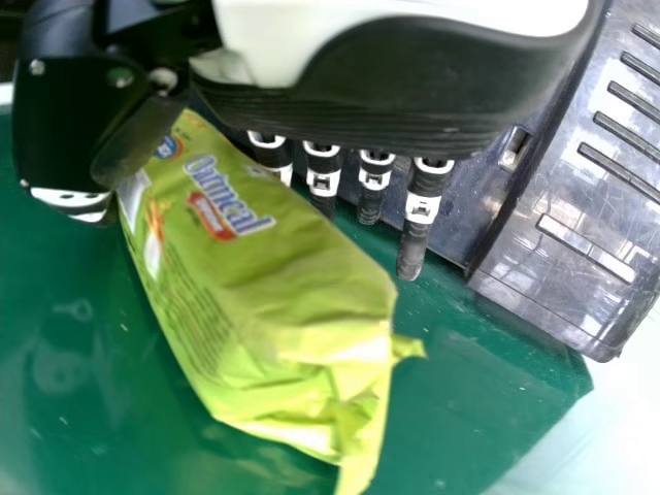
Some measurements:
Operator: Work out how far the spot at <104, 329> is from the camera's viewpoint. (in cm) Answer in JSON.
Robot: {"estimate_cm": 9}
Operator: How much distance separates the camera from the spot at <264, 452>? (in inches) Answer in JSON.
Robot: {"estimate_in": 3}
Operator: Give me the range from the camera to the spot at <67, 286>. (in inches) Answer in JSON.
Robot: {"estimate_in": 4}
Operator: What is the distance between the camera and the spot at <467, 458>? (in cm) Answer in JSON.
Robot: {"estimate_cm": 10}
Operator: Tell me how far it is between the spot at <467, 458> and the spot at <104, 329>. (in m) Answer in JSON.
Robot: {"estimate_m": 0.12}
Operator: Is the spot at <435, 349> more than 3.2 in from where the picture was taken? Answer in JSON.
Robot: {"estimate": true}
